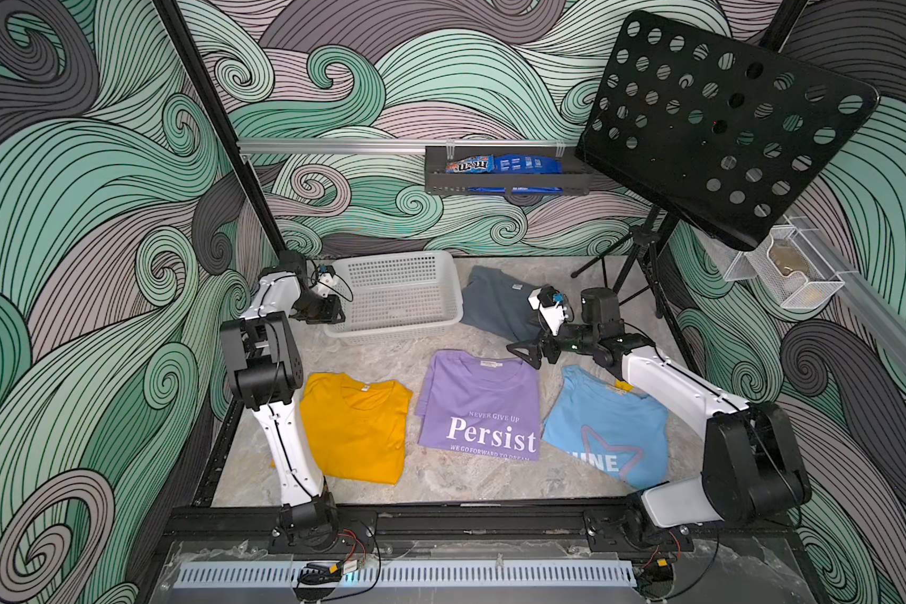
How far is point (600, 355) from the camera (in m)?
0.661
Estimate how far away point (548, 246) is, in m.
1.251
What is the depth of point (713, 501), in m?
0.474
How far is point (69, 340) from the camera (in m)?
0.565
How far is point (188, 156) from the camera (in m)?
0.827
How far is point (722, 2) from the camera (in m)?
0.748
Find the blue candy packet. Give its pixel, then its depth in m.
(518, 164), 0.936 m
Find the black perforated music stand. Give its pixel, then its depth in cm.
(698, 123), 66.0 cm
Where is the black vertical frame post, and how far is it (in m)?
(182, 27), 0.765 m
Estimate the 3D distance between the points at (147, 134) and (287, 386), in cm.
55.6
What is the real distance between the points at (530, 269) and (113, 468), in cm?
105.4
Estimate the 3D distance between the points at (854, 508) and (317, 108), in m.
1.315
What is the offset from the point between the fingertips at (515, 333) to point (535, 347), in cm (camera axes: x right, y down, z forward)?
2.1, 1.5, -10.3
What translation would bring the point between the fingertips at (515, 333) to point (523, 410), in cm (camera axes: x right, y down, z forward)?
2.8, 18.7, 5.6
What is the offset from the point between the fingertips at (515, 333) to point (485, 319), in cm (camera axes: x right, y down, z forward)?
-5.0, -1.5, 20.3
